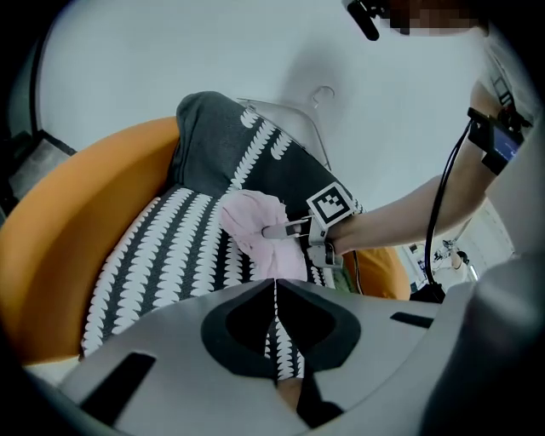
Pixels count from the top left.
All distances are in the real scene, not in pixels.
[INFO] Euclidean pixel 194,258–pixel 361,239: 34.8 cm
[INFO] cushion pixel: 162,255
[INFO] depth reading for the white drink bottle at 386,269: no white drink bottle in view
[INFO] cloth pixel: 252,220
